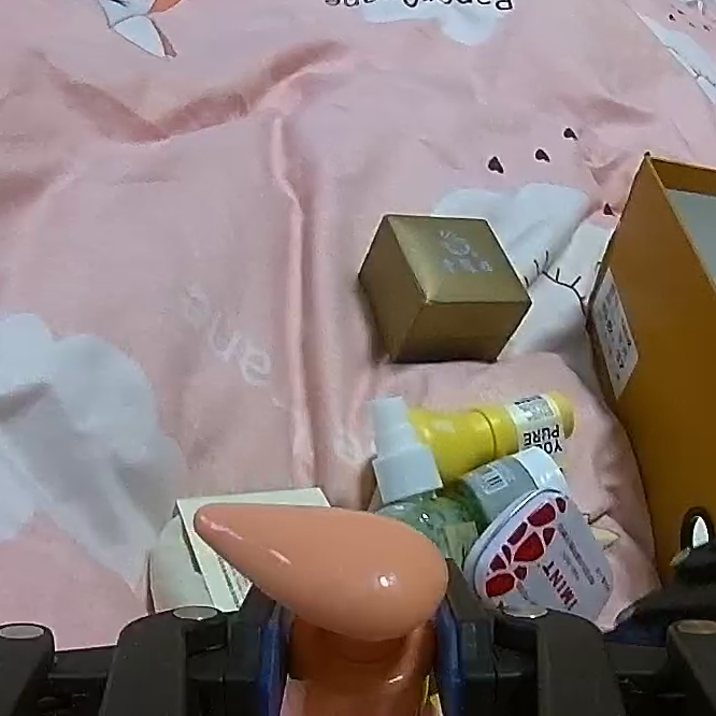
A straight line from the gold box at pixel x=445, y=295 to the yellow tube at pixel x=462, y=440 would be 0.074 m long.
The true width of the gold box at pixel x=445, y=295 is 0.079 m.
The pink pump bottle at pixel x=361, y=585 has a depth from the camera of 0.112 m.
